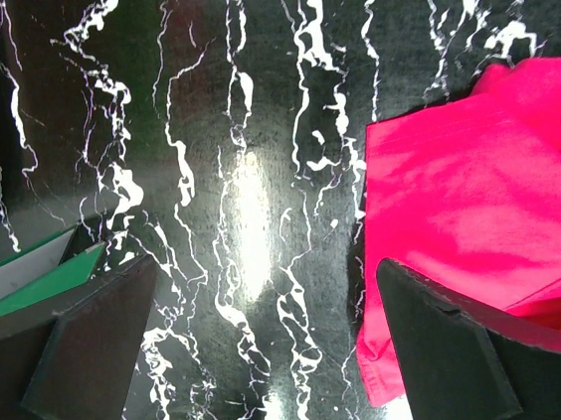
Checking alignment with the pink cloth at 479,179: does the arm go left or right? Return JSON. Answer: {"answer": "right"}
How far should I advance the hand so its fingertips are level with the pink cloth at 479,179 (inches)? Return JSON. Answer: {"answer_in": 3.9}
